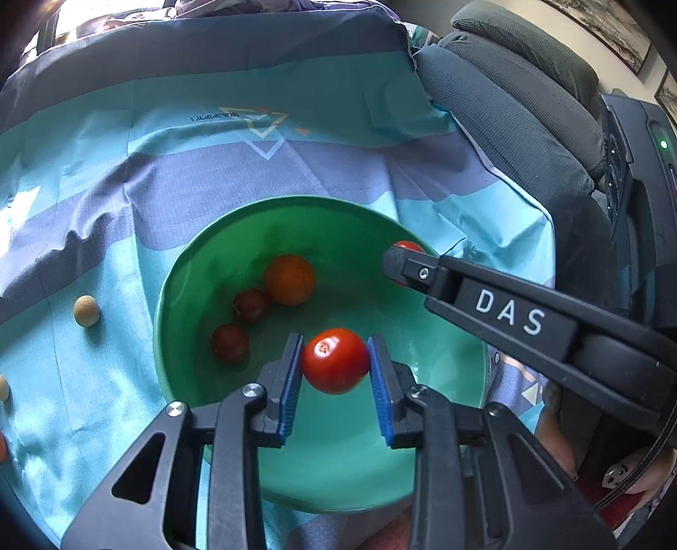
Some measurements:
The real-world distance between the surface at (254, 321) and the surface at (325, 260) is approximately three inches.
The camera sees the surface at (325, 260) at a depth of nine inches.
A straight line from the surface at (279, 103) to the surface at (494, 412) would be twenty-two inches long.
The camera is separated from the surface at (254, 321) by seven inches.
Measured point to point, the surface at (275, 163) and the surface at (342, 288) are eight inches apart.
